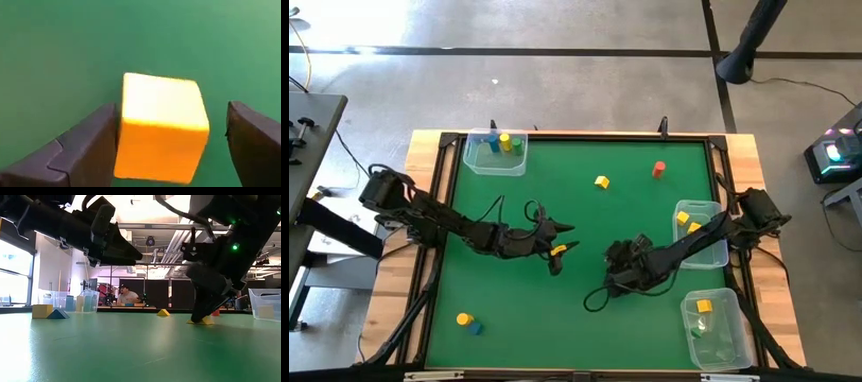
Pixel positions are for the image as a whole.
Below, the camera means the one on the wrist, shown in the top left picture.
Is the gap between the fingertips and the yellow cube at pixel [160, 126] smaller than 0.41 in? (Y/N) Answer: N
